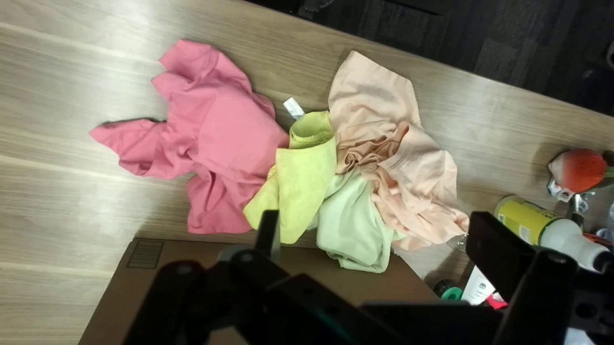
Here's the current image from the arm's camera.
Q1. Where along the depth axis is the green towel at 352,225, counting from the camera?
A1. Close to 22.2 in.

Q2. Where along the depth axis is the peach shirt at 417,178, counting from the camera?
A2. Close to 21.1 in.

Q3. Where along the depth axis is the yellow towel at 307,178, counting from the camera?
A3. Close to 19.7 in.

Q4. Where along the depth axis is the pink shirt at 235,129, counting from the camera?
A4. Close to 18.9 in.

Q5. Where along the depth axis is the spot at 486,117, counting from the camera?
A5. Close to 24.2 in.

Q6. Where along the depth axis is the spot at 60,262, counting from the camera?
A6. Close to 21.2 in.

